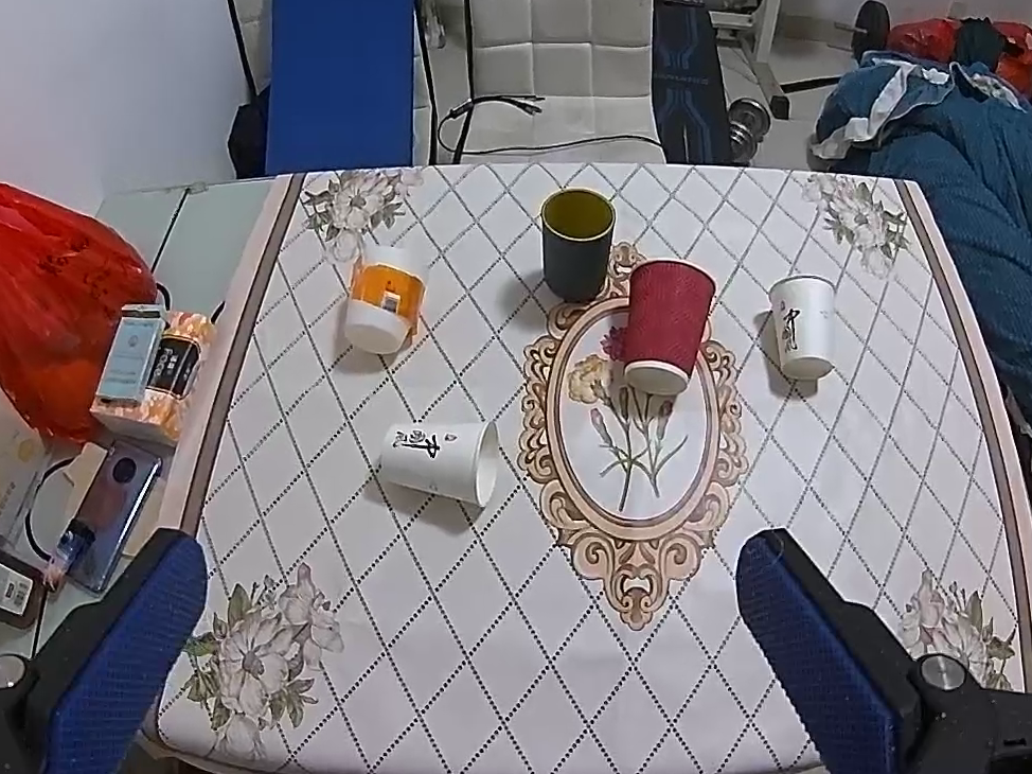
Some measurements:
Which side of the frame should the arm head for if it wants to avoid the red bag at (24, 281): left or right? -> Right.
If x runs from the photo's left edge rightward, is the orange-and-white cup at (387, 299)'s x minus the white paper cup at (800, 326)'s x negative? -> Yes.
